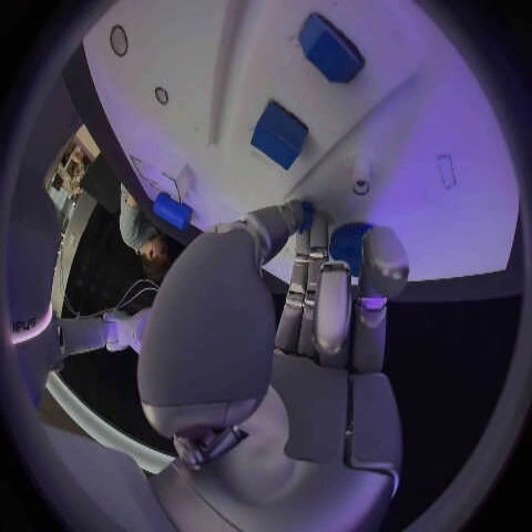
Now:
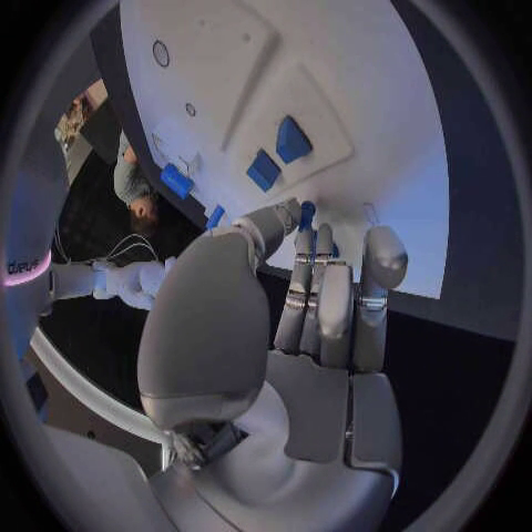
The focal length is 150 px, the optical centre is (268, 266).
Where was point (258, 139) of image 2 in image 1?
[263, 87]
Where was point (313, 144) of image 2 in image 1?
[362, 54]
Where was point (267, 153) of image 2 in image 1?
[282, 104]
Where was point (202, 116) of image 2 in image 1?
[176, 98]
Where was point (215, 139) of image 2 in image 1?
[199, 123]
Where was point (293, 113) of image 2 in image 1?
[319, 11]
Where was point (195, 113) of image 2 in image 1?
[168, 98]
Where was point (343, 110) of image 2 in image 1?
out of view
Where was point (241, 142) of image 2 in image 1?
[236, 111]
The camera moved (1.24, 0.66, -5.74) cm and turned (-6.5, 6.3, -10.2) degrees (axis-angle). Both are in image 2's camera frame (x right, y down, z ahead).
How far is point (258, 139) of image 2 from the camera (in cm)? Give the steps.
Match in image 1: (263, 87)
Lens distortion: too large to triangulate
Estimated depth ≈ 10.0 cm
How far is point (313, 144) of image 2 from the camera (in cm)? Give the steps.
Match in image 1: (362, 54)
Lens distortion: too large to triangulate
Estimated depth ≈ 8.1 cm
